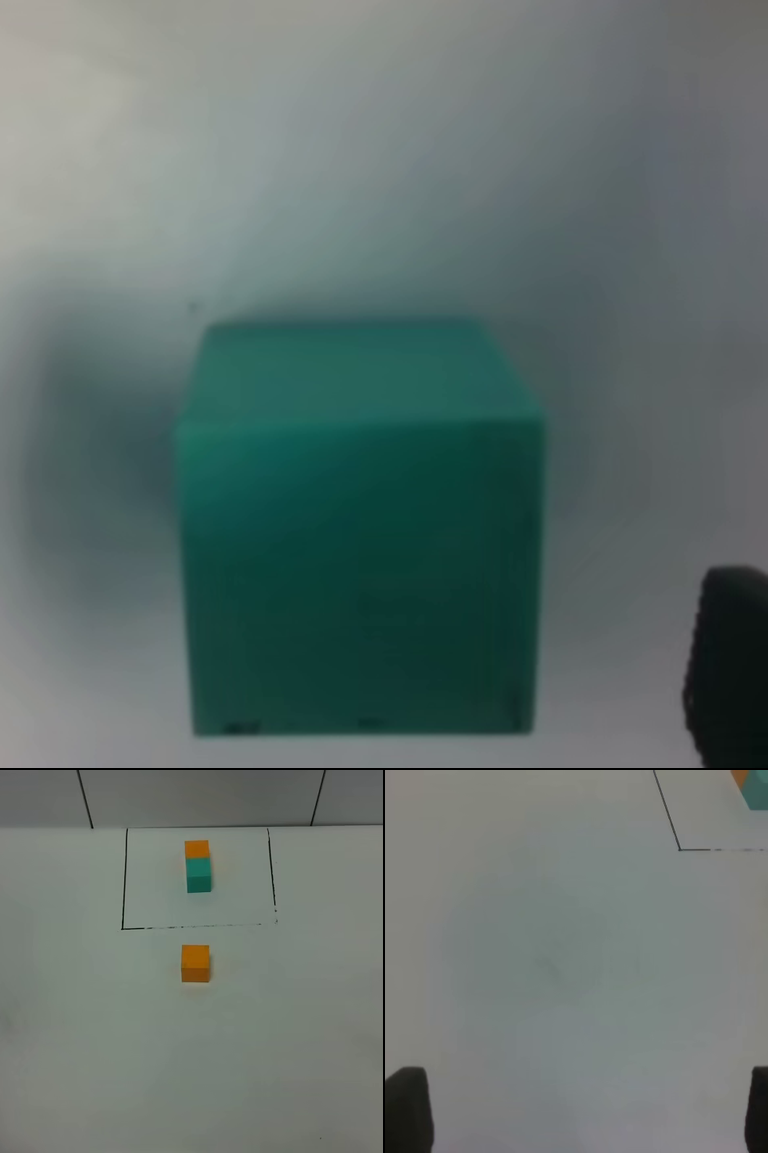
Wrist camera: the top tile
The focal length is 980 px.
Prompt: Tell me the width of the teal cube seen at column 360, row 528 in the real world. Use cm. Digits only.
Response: 3.8

